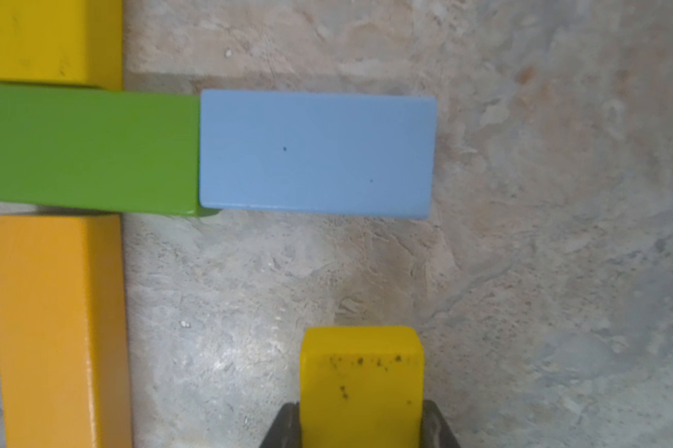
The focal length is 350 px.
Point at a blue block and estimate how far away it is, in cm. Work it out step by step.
Pixel: (315, 152)
Edge pixels: (200, 148), (433, 158)
Apparent size = √((433 - 200)² + (158 - 148)²) = 233 px
True size ≈ 6.1 cm
Depth = focal length · true size / apparent size = 350 · 6.1 / 233 = 9.2 cm
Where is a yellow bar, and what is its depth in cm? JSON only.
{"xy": [362, 374], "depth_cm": 8.2}
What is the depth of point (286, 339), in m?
0.109
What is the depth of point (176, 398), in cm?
11.4
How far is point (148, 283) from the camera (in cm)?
11.1
